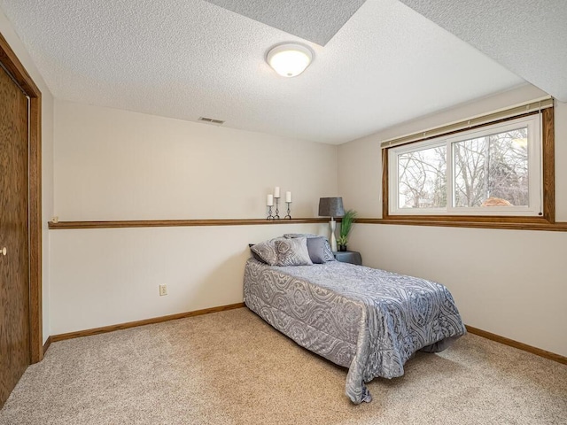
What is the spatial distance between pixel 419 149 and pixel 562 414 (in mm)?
2540

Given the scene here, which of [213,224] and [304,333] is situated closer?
[304,333]

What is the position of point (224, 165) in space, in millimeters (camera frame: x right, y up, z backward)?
(-726, 584, -3445)

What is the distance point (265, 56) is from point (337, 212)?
2257 mm

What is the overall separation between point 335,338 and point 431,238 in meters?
1.70

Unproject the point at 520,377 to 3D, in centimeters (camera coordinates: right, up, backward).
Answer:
(160, -112, -189)

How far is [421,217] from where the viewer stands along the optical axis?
3143 millimetres

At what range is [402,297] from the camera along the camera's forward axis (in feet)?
6.47

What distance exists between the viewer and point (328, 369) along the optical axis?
2.00 metres

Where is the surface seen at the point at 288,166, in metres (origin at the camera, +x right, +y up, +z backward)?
(0.07, 0.65, -3.90)

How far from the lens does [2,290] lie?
1.63m

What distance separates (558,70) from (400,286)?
1.67 metres

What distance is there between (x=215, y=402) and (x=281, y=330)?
977 mm

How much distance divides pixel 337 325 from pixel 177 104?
246 centimetres

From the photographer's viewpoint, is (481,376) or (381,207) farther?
(381,207)

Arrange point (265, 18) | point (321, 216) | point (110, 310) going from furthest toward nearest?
1. point (321, 216)
2. point (110, 310)
3. point (265, 18)

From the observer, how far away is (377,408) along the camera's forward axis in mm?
1600

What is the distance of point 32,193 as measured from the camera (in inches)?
80.3

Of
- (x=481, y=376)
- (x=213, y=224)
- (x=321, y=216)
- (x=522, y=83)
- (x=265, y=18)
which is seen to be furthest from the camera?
(x=321, y=216)

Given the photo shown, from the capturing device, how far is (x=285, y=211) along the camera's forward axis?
3875 millimetres

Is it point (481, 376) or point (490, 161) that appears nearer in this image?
point (481, 376)

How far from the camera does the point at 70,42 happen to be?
173 cm

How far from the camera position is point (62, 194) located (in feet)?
8.63
